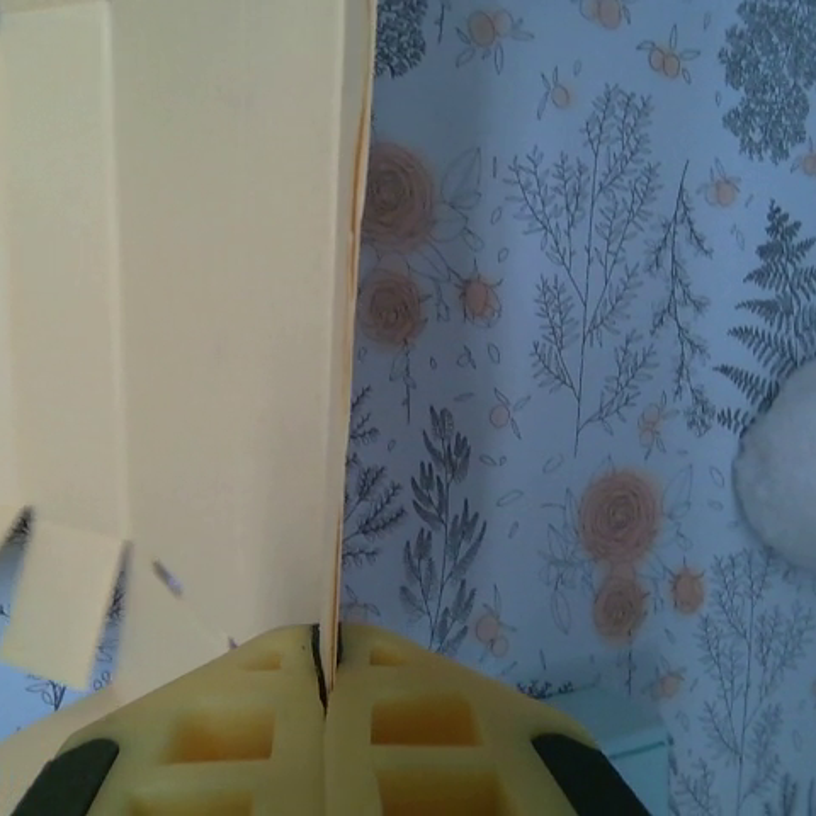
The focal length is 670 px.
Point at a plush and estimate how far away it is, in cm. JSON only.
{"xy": [794, 459], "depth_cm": 26.3}
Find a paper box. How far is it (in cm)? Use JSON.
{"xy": [62, 237], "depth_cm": 19.6}
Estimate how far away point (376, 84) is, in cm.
24.6
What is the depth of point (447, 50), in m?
0.253
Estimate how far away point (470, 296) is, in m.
0.264
